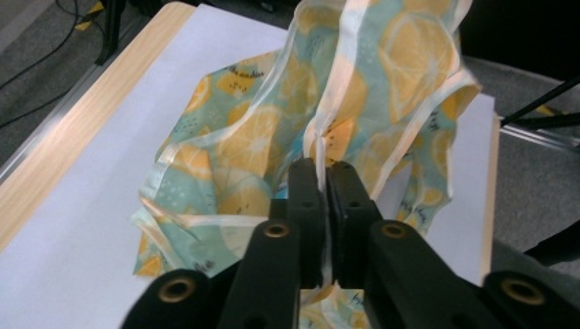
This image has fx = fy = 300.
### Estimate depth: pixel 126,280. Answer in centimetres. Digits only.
31.1

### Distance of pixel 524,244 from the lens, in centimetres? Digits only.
103.9

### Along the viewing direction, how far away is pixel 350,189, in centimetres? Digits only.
8.7

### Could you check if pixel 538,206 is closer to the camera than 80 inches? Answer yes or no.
Yes

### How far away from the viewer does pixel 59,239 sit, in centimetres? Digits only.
32.3

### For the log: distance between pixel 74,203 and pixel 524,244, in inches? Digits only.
51.6

